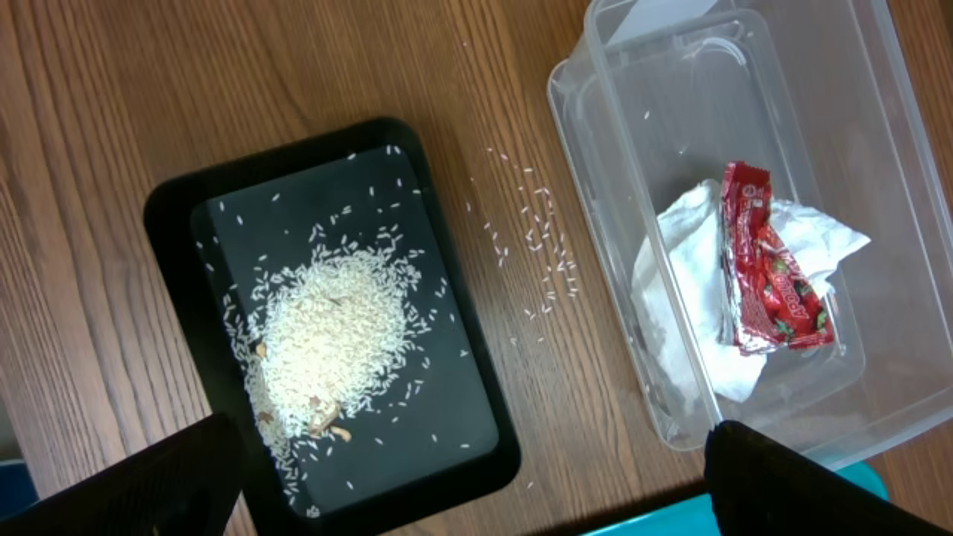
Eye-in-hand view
Q: in gripper-cam coordinates, is the black tray located at <411, 475> an up move or a down move?
A: down
Q: Sideways distance, fingertips to the white napkin located at <822, 240> (centimetres)?
A: 24.7 to the right
Q: The red wrapper located at <776, 314>: nearer than 20 cm to the end effector's fingertips?
A: No
Q: gripper pushed 20 cm where it points... still short of the white napkin located at <822, 240>?
A: Yes
Q: The gripper needs to line up with the black tray located at <411, 475>; what side-to-side move does that take (centimetres)?
A: 5.1 to the left
Q: How far in front of the tool tip does the black tray located at <411, 475> sit along the gripper's pointing direction, ignoring sideways offset (centimetres)? Leave out the unit.
A: 19.1
